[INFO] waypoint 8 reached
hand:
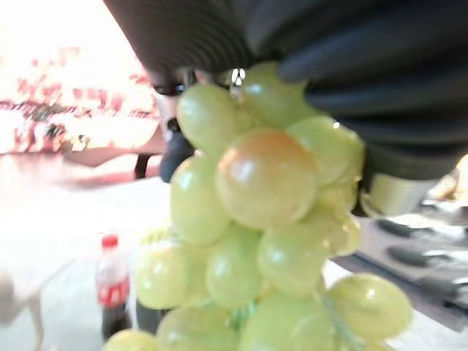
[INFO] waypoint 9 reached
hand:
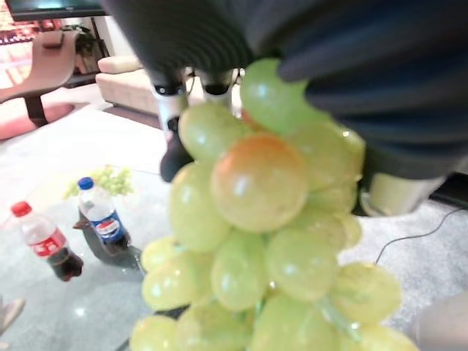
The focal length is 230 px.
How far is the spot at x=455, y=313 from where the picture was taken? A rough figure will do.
30 cm.

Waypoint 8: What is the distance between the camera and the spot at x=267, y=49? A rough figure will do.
7 cm.

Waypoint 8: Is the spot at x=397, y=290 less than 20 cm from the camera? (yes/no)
Yes.

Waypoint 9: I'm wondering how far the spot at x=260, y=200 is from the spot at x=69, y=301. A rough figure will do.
64 cm.

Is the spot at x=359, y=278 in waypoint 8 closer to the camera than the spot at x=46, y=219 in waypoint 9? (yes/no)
Yes.

